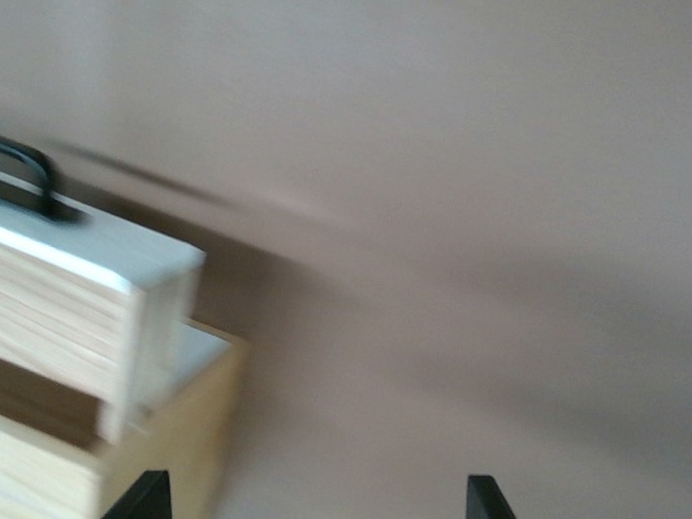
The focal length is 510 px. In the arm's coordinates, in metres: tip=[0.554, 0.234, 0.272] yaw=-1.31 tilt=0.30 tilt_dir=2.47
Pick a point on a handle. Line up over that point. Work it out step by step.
Handle: at (44, 204)
Spot straight below the gripper: (417, 282)
Offset right in the image ≈ -0.204 m
Offset up in the image ≈ 0.076 m
Image right, in the arm's axes = (cos(yaw), sin(yaw)) = (cos(-1.31), sin(-1.31)) = (0.258, -0.966)
Image up, in the arm's axes = (-sin(yaw), cos(yaw)) = (0.966, 0.258)
Move = offset right × image right + offset up × image up = -0.204 × (0.258, -0.966) + 0.076 × (0.966, 0.258) = (0.021, 0.217) m
Goal = tip + move = (0.554, 0.234) + (0.021, 0.217) = (0.575, 0.451) m
Distance to move = √(0.021² + 0.217²) = 0.218 m
Lined up before moving (within 0.02 m)? 0.218 ≥ 0.02, so no
